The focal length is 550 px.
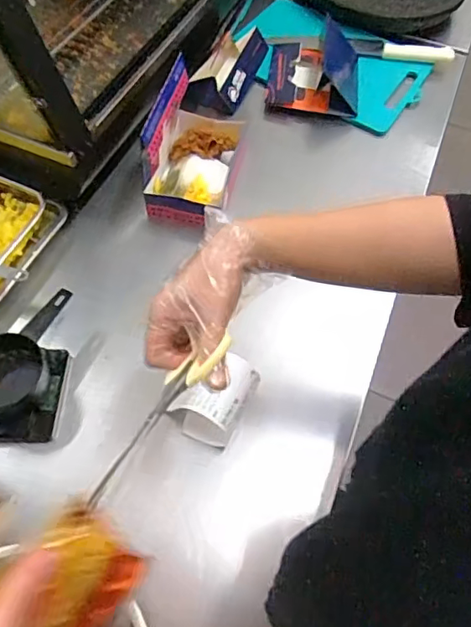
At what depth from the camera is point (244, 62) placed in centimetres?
91.3

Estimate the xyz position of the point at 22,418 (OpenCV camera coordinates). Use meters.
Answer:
(-0.238, 0.113, 0.649)

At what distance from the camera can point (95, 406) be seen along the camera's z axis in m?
0.683

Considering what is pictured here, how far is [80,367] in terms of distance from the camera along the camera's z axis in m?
0.689

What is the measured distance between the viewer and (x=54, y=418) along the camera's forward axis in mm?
663

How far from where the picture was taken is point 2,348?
651 mm

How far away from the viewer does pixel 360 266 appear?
0.482 metres

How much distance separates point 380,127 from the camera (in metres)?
0.899

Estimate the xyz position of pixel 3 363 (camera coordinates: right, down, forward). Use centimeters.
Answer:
(-26.3, 5.4, 65.1)

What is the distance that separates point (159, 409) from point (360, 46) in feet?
2.695

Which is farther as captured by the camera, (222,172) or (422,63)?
(422,63)

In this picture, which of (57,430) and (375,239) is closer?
(375,239)

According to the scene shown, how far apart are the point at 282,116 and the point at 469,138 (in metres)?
1.393

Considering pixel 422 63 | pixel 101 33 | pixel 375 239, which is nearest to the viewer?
pixel 375 239

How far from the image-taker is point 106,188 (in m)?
0.807

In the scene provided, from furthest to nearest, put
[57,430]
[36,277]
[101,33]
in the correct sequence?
[101,33] > [36,277] > [57,430]

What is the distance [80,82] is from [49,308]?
1.094 ft

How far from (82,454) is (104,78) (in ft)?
1.637

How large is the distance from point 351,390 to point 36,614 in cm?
63.6

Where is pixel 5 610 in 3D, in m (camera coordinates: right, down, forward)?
(-0.114, 0.145, 0.304)

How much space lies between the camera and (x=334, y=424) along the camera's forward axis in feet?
2.953

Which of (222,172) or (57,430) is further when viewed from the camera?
(222,172)

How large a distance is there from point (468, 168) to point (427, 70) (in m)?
1.124
